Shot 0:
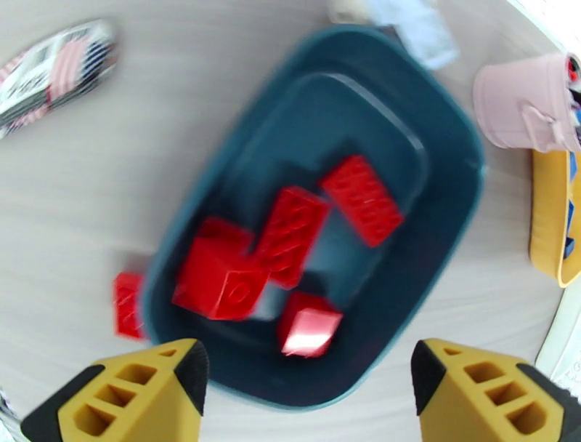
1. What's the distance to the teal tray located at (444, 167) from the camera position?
219 millimetres.
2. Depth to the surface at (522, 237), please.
309 millimetres.
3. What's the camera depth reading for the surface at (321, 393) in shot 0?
197 millimetres.
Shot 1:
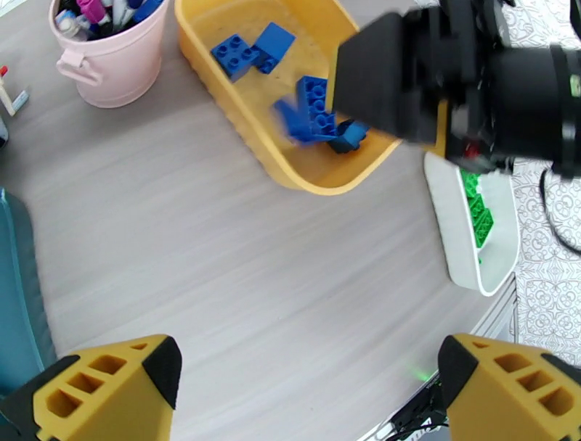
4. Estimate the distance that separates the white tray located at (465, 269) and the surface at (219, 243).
313 millimetres.
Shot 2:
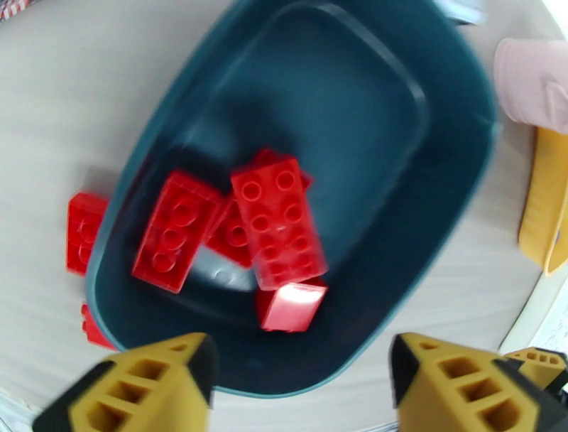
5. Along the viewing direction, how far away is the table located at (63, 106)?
127 millimetres.
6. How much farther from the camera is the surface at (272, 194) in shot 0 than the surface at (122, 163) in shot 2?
64 millimetres.
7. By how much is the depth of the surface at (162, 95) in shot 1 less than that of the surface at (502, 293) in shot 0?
74 millimetres.
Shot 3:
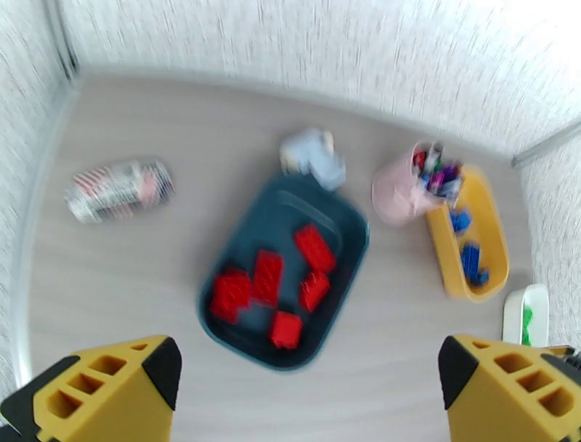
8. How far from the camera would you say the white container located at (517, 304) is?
515 millimetres.
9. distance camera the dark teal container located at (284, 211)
455 millimetres.
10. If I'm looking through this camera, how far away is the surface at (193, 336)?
366 millimetres.
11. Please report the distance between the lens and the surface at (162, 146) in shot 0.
193 millimetres.
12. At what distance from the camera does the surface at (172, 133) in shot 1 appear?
247 millimetres.
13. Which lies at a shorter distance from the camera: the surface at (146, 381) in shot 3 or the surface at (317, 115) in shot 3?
The surface at (146, 381) in shot 3.
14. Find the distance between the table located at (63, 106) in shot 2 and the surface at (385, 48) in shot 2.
207 millimetres.
